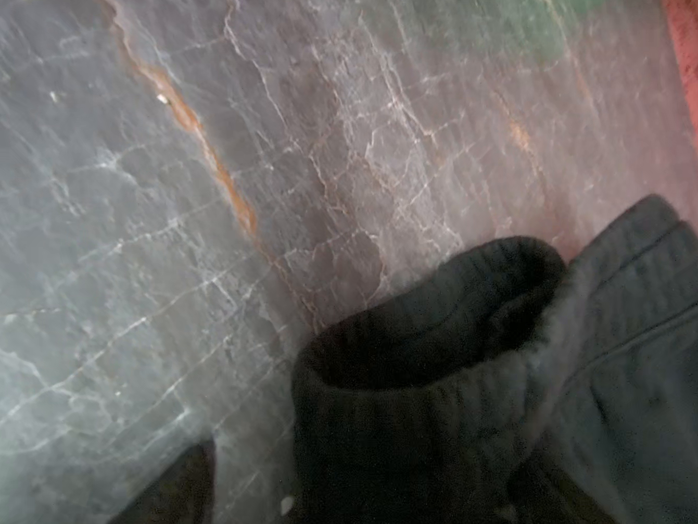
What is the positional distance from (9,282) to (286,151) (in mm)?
82

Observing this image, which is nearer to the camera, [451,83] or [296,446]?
[296,446]

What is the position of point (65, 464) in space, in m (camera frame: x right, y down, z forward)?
(-0.068, 0.046, 0.084)

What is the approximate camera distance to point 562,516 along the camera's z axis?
0.07 m

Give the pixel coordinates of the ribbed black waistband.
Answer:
(427, 396)

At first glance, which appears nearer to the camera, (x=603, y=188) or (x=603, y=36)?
(x=603, y=188)

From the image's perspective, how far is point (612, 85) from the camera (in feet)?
0.93

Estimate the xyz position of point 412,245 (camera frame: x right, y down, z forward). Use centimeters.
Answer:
(2.7, -0.7, 15.0)

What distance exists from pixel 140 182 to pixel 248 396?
6.6 centimetres

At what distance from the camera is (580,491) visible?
0.239 feet

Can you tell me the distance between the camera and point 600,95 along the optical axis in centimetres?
27.0

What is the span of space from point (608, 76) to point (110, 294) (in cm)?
36.3

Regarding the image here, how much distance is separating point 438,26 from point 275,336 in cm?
16.2

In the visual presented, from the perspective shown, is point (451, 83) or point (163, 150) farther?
point (451, 83)

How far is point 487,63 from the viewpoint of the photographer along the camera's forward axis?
19.6 cm

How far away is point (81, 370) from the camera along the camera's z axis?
8.8 centimetres

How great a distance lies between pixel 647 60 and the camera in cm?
33.4

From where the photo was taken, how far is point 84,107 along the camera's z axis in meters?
0.10
